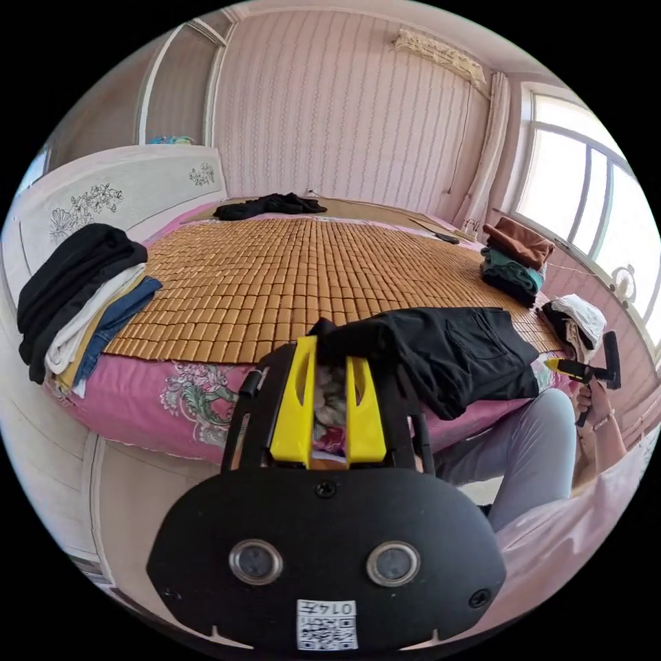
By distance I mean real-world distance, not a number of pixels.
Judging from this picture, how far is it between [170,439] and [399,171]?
3072 mm

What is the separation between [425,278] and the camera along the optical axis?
688mm

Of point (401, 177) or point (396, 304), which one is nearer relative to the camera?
point (396, 304)

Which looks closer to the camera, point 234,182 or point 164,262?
point 164,262

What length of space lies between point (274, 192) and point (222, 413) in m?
2.681

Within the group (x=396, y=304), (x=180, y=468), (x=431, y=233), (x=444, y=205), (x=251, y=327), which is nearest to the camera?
(x=251, y=327)

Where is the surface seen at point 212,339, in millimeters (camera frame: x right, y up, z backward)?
(-249, -6, -357)

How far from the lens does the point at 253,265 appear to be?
59.8cm

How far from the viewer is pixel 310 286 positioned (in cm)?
53.4

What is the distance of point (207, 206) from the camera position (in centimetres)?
143.1

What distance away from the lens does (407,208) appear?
2.244 m

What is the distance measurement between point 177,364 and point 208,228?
106.7cm

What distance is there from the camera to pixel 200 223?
1023 mm

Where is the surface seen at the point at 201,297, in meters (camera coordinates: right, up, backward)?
(-0.360, 0.108, -0.456)

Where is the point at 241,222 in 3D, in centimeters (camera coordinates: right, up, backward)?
(-57.7, 72.8, -102.2)

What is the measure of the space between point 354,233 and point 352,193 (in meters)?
1.715

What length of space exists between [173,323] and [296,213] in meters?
1.207

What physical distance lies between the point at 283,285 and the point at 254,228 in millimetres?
665

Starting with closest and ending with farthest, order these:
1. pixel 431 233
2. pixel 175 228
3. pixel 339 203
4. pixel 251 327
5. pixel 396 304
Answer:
pixel 251 327
pixel 396 304
pixel 175 228
pixel 431 233
pixel 339 203

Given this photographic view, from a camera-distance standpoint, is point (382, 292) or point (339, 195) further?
point (339, 195)

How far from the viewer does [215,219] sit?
1.091m

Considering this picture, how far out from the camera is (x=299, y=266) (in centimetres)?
62.0

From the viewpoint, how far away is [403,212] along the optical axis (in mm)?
1918
